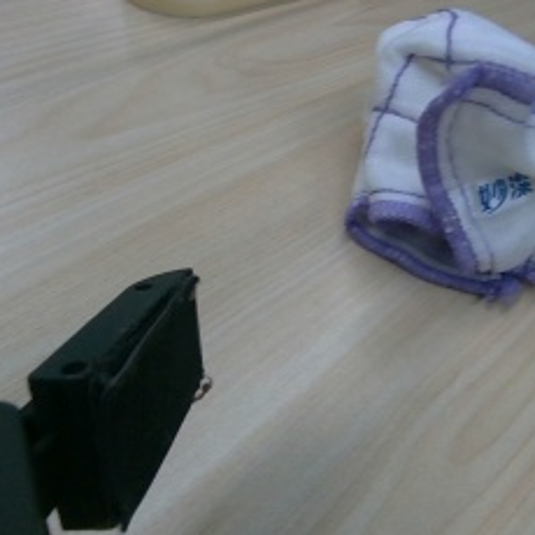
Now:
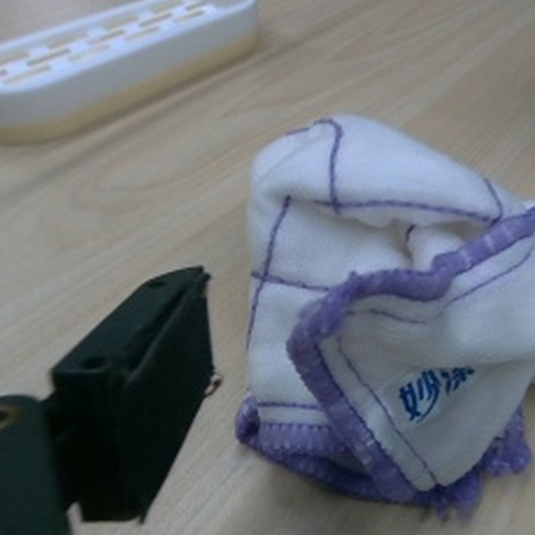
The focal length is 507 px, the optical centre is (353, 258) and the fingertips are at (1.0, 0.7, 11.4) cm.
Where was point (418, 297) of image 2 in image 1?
[514, 97]
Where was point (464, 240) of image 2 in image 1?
out of view
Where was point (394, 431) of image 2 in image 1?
[470, 216]
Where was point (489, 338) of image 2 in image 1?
out of view
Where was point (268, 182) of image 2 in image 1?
[398, 41]
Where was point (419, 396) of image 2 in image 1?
[492, 195]
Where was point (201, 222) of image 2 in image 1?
[316, 93]
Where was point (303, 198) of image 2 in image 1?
[424, 55]
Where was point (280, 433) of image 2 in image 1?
[388, 206]
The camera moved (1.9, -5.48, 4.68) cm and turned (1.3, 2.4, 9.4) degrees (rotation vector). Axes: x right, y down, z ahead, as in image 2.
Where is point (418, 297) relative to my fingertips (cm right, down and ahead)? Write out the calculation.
Match in image 1: (514, 97)
Lens distortion: small
With the camera's turn undone = (514, 97) rotated by (-1.3, -2.4, -9.4) degrees = (463, 89)
Disparity in y = 89 - 297 = -208 px
Pixels from centre = 89 - 258 = -169 px
Depth = (focal length * move down - pixels from centre * move ahead) / disparity = (507 * (-5.48) - (-169) * 4.68) / (-208) = (-2778.36 - (-790.92)) / (-208) = -1987.44 / (-208) = 9.6 cm
Right of the camera = (x - centre x) * depth / focal length = (418 - 353) * 9.6 / 507 = 1.2 cm
Down from the camera = (y - centre y) * depth / focal length = (297 - 258) * 9.6 / 507 = 0.7 cm
From the fingertips = (right, down, depth) - fingertips = (1.2, 0.7, 9.6) - (1.0, 0.7, 11.4) = (0.2, 0.0, -1.8) cm
If I closed now, would that point be between the fingertips? yes
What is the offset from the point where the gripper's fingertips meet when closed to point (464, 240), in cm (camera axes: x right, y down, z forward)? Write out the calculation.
Match in image 1: out of view, so can't triangulate
Depth ~ 12.9 cm
Right of the camera = (x - centre x) * depth / focal length = (464 - 353) * 12.9 / 507 = 2.8 cm
Down from the camera = (y - centre y) * depth / focal length = (240 - 258) * 12.9 / 507 = -0.5 cm
From the fingertips = (right, down, depth) - fingertips = (2.8, -0.5, 12.9) - (1.0, 0.7, 11.4) = (1.8, -1.2, 1.5) cm
If I closed now, would that point be between the fingertips? no
